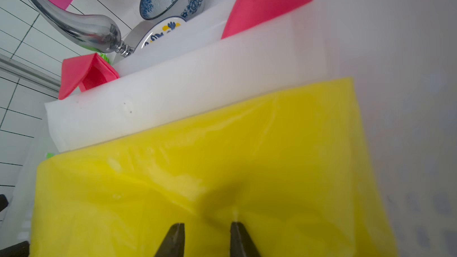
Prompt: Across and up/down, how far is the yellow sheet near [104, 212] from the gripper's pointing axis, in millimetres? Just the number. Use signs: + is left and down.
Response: 77, 29

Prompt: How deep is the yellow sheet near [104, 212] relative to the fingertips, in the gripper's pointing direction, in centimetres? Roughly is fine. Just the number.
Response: 4

